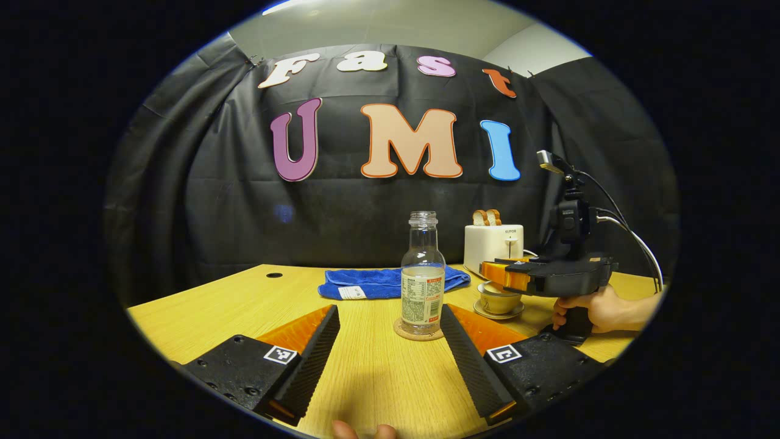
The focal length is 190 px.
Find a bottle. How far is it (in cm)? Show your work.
Pixel: (423, 264)
Edge pixels: (401, 272), (444, 273)
Span in pixels = √((444 - 401)² + (273 - 272)²) = 43 px
True span ≈ 5.4 cm
Depth = focal length × true span / span in pixels = 190 × 5.4 / 43 = 23.9 cm
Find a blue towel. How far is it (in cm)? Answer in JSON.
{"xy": [378, 282], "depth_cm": 42.3}
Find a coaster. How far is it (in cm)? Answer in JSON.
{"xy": [434, 336], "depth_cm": 22.8}
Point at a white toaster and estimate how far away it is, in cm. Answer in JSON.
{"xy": [494, 241], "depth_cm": 42.7}
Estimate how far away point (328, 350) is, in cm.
10.1
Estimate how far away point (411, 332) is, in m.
0.24
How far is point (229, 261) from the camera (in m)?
0.54
